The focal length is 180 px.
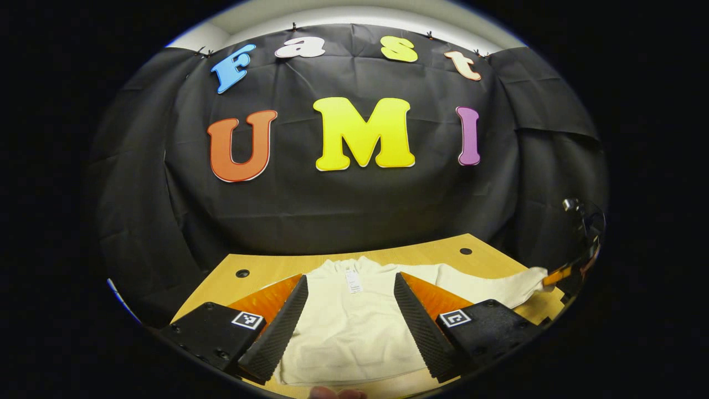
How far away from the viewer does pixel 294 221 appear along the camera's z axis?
624 millimetres

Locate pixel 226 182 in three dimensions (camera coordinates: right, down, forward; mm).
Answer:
(-489, -92, 551)

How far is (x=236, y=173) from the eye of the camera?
0.55m

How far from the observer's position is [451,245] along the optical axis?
0.64 meters

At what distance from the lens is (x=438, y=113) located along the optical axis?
1.874ft

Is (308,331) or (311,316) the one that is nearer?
(308,331)

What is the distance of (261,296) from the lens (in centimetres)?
9.3

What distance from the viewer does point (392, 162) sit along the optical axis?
0.60m

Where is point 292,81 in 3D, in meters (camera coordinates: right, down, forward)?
(-0.233, -0.527, 0.486)

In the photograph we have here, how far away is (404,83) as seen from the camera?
53.4 centimetres

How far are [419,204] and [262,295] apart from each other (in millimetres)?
652

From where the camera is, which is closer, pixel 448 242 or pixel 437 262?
pixel 437 262

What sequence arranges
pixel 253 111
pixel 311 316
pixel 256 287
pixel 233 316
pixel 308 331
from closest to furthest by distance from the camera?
pixel 233 316 → pixel 308 331 → pixel 311 316 → pixel 256 287 → pixel 253 111

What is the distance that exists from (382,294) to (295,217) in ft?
1.38

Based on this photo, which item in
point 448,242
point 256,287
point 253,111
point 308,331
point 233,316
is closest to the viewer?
point 233,316

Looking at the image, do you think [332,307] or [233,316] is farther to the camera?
[332,307]

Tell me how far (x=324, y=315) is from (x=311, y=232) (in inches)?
14.65

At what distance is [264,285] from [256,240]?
0.834 feet

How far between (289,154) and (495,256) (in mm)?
879

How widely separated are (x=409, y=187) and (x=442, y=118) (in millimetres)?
359

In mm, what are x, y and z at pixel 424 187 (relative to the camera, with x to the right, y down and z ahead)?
(270, -70, 641)

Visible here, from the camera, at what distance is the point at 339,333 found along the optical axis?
0.882 feet

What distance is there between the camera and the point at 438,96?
550 mm
